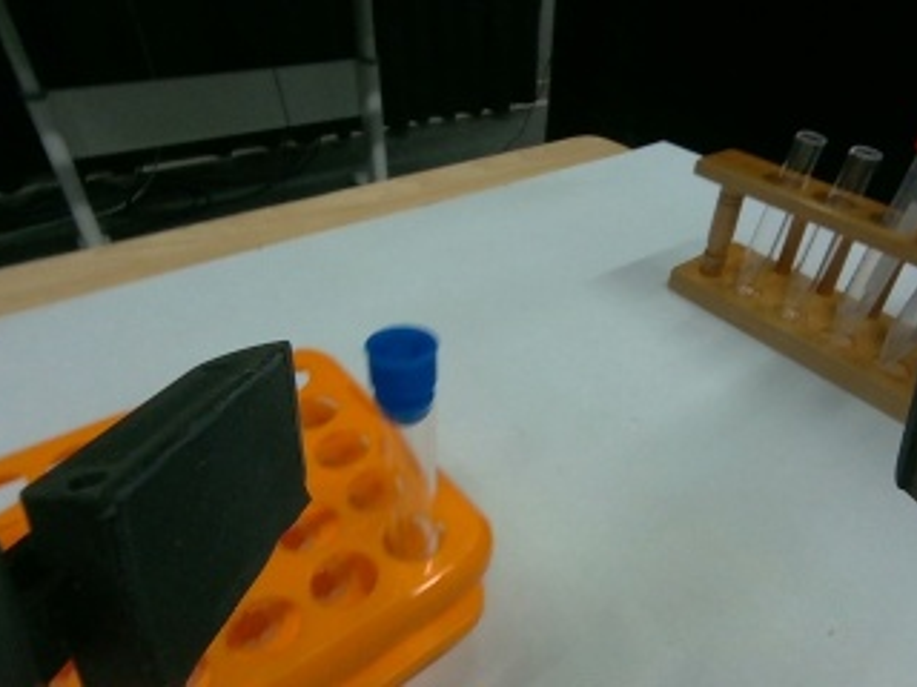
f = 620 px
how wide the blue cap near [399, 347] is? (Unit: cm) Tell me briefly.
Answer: 1.4 cm
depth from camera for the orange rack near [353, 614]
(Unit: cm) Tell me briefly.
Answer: 16.2 cm or so.
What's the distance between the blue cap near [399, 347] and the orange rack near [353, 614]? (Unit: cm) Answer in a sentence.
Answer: I'd say 7.5 cm.
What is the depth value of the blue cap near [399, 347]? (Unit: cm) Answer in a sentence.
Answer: It's 14.2 cm away.
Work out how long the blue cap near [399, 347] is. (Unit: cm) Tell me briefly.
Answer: Roughly 2.2 cm.
